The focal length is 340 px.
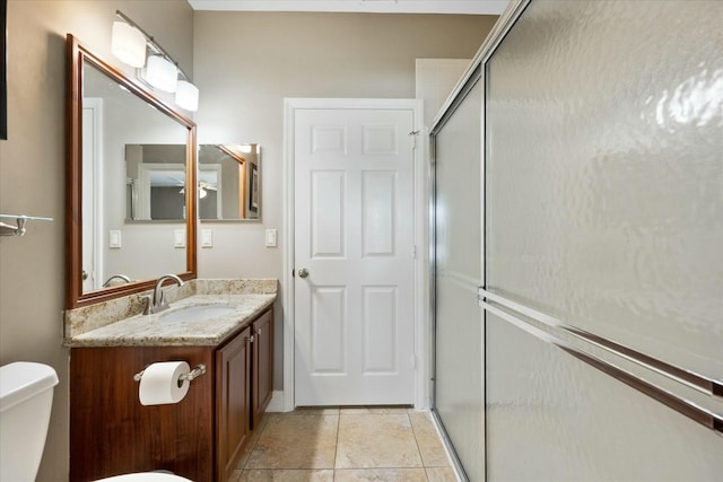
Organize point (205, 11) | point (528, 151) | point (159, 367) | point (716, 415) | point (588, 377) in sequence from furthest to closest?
point (205, 11)
point (159, 367)
point (528, 151)
point (588, 377)
point (716, 415)

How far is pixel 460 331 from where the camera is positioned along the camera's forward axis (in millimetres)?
1623

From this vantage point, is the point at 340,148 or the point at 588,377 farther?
the point at 340,148

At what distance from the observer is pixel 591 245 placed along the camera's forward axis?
0.69m

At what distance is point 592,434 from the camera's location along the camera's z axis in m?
0.70

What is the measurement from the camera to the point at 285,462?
5.59 feet

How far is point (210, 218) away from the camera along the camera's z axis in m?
2.20

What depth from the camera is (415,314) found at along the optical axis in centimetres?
223

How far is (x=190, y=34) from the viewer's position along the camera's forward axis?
86.0 inches

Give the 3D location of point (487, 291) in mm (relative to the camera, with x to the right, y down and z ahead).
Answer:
(461, 186, 1229)

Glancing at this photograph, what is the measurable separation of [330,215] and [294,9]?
54.4 inches

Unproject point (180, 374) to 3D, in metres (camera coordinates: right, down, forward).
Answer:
(-0.63, 0.46, 1.17)

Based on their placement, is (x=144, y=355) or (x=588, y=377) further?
(x=144, y=355)

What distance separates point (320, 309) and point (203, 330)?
38.6 inches

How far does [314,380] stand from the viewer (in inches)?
88.0

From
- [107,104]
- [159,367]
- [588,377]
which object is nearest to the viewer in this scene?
[588,377]

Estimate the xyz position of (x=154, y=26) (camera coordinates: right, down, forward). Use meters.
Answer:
(-1.12, -1.16, 1.81)

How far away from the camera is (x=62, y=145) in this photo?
4.00ft

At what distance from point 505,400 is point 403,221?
4.35 feet

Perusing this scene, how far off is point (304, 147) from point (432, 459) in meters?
1.97

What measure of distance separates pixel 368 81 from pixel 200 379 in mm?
2001

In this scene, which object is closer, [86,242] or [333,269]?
[86,242]

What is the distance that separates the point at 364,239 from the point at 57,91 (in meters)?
1.62
